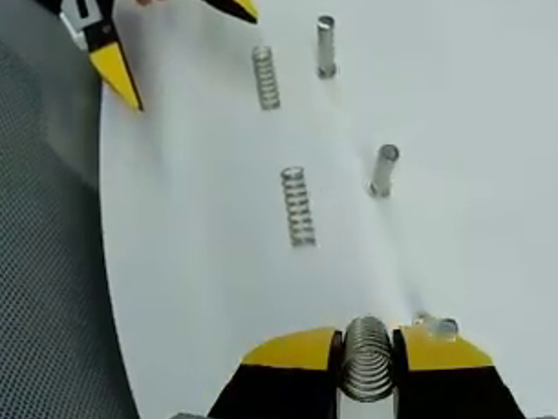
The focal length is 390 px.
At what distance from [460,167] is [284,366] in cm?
22.0

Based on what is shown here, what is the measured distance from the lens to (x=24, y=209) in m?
0.254

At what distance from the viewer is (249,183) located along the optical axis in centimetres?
27.3

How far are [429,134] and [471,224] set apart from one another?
7.3cm

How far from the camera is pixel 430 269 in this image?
0.238 m

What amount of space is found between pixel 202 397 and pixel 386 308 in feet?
0.449

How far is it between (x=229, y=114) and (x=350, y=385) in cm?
23.2

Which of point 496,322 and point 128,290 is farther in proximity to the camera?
point 128,290

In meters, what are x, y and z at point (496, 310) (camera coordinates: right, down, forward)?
(0.141, 0.072, 0.223)

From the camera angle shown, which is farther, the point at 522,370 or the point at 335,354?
the point at 522,370

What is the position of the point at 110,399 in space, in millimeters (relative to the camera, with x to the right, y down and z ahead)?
(-138, 151, 260)

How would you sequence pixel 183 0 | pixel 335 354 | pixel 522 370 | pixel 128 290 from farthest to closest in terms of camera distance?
pixel 183 0
pixel 128 290
pixel 522 370
pixel 335 354

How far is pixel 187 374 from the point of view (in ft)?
0.792

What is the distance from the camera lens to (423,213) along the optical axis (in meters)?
0.249

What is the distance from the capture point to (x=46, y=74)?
0.290 meters

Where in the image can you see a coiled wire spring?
(370,361)

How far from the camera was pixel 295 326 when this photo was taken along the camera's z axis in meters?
0.241

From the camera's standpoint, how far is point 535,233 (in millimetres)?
232
